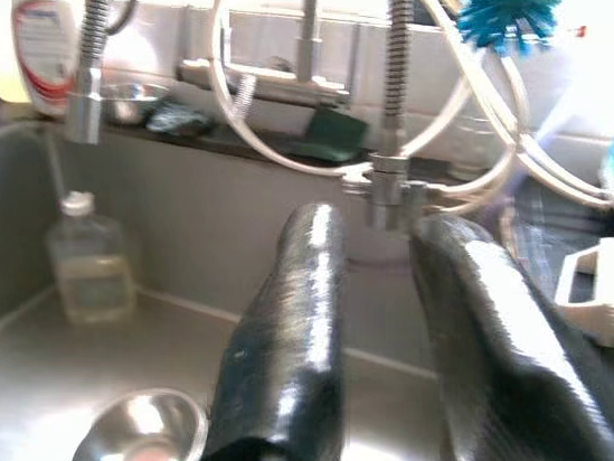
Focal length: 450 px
Give me the depth of the bottle near 90,267. Measure in inches.
about 20.6 inches

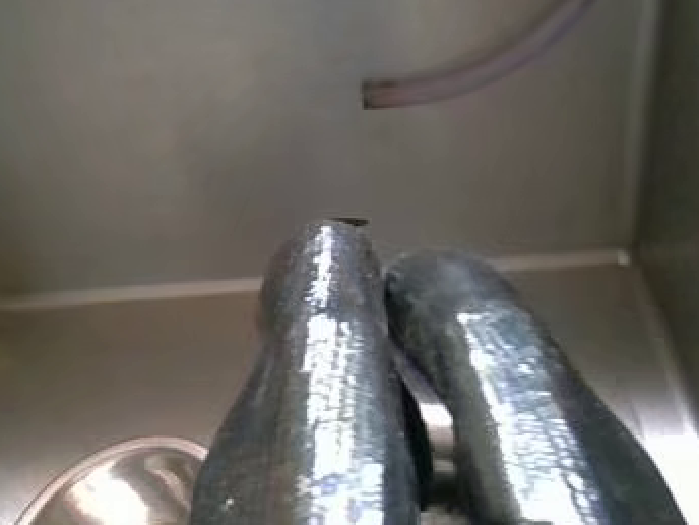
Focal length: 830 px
Give me the depth of the surface at 301,92. Measure in inches.
about 17.0 inches

